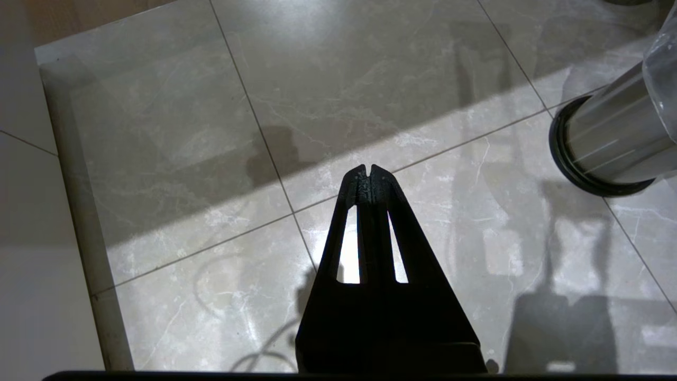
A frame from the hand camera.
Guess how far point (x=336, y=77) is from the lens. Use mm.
802
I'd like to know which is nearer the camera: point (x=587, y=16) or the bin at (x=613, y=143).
bin at (x=613, y=143)
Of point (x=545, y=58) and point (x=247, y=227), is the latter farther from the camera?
nope
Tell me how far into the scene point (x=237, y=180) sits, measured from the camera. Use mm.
731
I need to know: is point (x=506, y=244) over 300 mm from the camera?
yep
